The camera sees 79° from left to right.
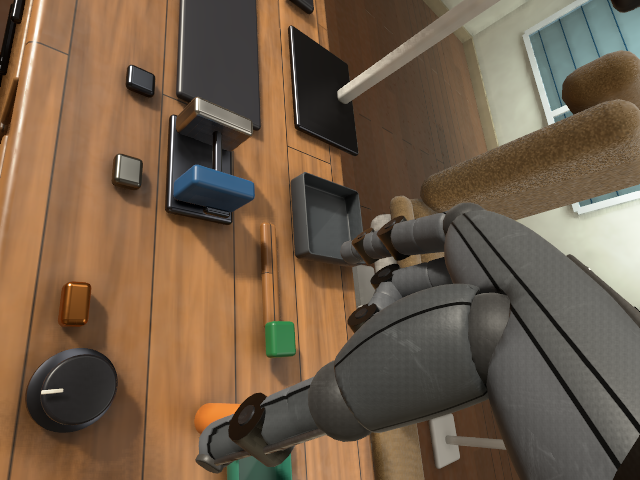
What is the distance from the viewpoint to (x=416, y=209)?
151.0cm

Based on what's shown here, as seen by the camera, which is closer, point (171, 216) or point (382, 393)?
point (382, 393)

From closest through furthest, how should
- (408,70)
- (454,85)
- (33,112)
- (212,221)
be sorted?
(33,112) < (212,221) < (408,70) < (454,85)

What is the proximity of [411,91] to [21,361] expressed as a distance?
3742 mm

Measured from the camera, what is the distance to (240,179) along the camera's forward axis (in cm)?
62.3

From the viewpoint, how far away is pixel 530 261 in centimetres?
8.0

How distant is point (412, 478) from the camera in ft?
5.588

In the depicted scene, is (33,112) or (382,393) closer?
(382,393)

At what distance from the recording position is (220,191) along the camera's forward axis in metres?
0.595

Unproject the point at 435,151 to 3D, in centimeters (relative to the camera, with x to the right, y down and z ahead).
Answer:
(109.0, -83.5, 365.9)

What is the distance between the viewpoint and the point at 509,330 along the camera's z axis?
0.070 metres

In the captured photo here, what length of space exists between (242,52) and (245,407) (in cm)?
84.5

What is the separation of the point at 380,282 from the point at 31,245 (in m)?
0.504

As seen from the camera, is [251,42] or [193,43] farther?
[251,42]

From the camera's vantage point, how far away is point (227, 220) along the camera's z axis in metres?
0.676

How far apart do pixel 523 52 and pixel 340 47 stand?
3.023 m

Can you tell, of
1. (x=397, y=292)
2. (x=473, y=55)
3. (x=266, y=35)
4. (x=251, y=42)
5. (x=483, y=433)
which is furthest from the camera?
(x=473, y=55)

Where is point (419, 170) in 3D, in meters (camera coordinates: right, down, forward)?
(0.850, -0.594, 3.313)

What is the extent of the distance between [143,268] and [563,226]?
14.865 ft

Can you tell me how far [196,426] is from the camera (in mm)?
554

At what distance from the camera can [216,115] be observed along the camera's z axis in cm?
62.3

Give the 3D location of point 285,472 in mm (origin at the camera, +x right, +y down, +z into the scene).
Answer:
(-55, 372, 620)

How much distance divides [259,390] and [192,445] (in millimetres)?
133
